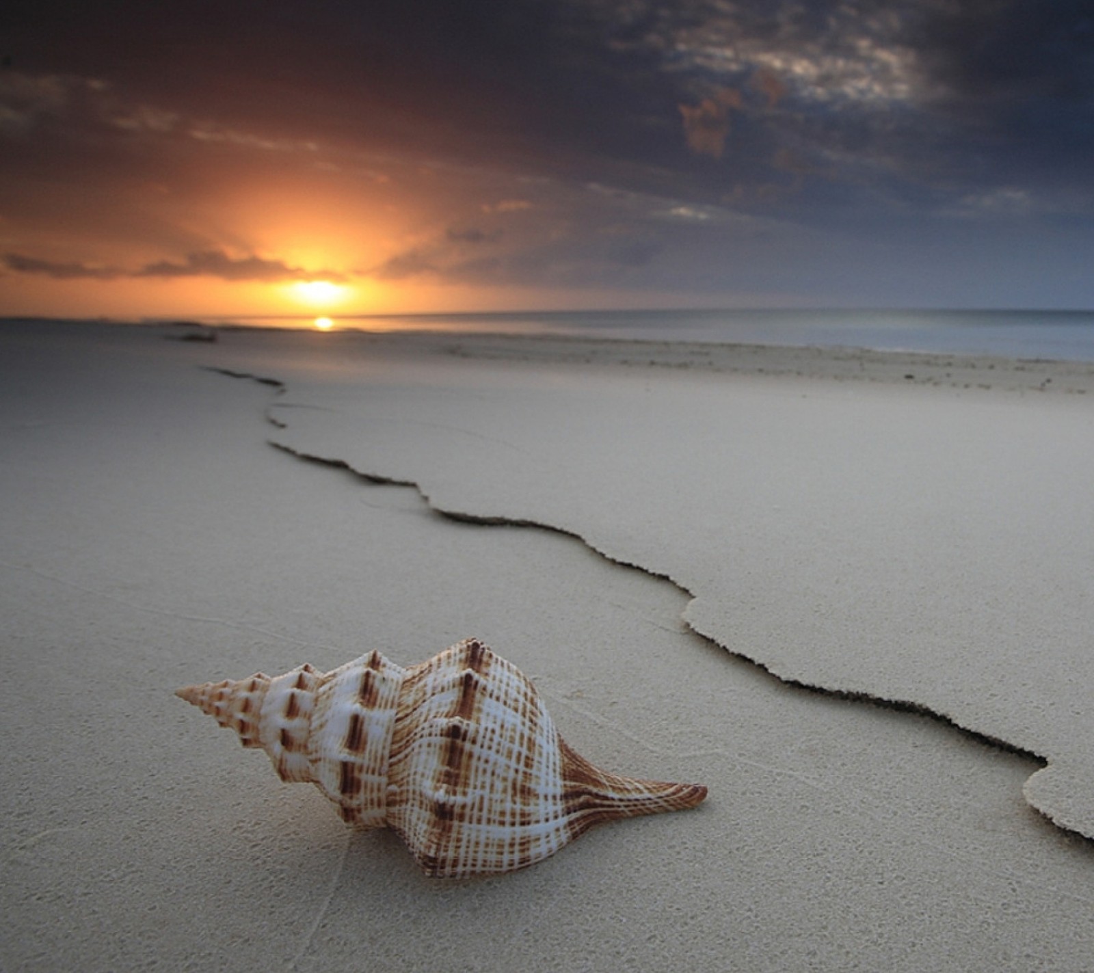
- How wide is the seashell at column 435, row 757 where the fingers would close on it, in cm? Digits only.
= 5.4
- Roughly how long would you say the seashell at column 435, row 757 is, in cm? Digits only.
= 12.5
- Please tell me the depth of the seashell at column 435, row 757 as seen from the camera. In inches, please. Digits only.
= 8.5
